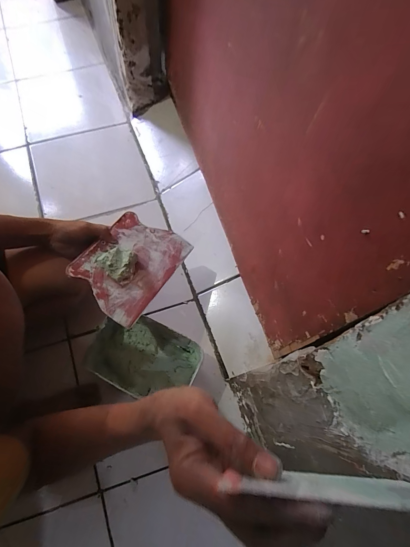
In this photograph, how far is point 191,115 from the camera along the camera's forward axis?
713 millimetres

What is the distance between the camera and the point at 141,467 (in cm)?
42.9

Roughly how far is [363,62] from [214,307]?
417 millimetres

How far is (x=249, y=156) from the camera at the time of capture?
0.449m

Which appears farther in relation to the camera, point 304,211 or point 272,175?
point 272,175

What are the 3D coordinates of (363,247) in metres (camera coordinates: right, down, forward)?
(0.137, -0.017, 0.268)

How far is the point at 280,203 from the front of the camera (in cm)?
38.8

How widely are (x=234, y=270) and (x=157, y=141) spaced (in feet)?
1.516

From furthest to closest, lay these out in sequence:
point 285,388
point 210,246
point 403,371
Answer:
point 210,246, point 285,388, point 403,371

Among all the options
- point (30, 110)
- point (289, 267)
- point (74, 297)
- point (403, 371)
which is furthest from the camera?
point (30, 110)

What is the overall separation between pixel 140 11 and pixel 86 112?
30.1 centimetres

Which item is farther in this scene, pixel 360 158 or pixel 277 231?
pixel 277 231

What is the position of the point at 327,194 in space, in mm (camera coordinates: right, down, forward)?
(117, -72, 304)

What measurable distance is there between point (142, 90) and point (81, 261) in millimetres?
592

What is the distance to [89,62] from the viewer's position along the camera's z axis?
1.001 m

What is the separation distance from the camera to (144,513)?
15.64 inches

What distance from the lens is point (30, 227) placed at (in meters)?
0.432

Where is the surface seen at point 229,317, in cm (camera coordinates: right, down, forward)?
(4.4, 10.1, 57.0)

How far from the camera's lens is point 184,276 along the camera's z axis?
63.3 cm

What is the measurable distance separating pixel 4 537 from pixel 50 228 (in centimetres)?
53.3

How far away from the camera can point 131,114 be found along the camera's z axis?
857 millimetres

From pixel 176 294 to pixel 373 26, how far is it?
0.470 meters

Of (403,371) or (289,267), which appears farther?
(289,267)
